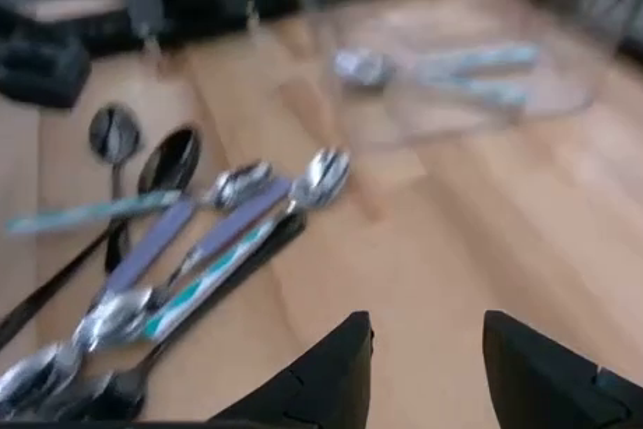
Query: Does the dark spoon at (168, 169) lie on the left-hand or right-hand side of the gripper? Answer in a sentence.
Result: The side of the gripper that the dark spoon at (168, 169) is on is the left.
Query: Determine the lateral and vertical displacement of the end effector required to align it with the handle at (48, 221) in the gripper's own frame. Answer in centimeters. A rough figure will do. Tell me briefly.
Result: It's 26 centimeters to the left and 4 centimeters down.
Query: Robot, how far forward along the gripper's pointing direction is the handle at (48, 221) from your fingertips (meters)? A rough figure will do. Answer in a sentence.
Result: Ignoring sideways offset, the handle at (48, 221) is ahead of the fingertips along the gripper's pointing direction by 0.21 meters.
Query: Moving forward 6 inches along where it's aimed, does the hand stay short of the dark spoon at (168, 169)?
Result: Yes
